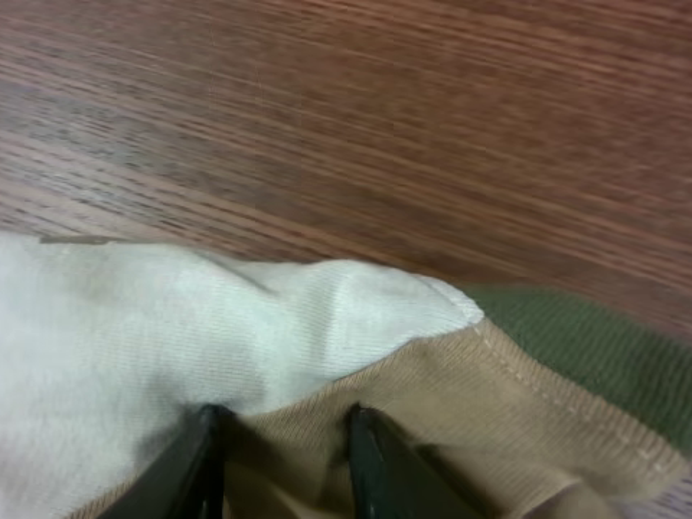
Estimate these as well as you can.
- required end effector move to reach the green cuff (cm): 7 to the right; 1 up; 1 forward
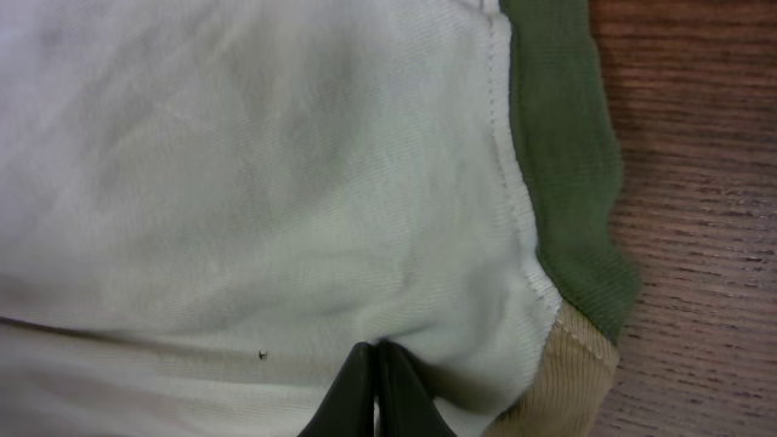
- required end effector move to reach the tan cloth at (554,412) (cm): 4 to the right; 1 down; 1 back
